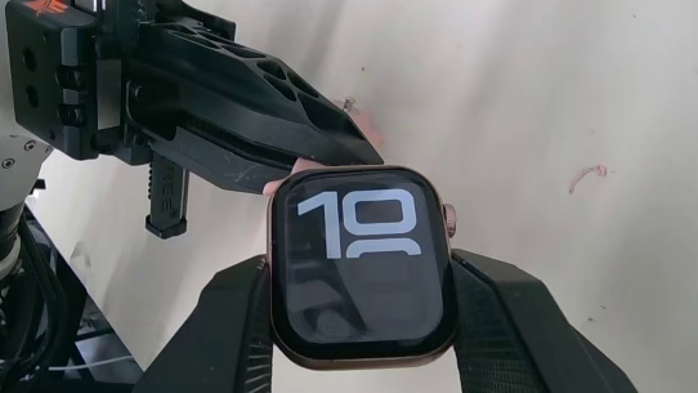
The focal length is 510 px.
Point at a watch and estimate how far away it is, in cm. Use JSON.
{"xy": [359, 242], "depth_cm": 9.6}
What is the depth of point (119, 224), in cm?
35.3
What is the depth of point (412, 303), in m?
0.091
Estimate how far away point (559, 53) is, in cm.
15.3
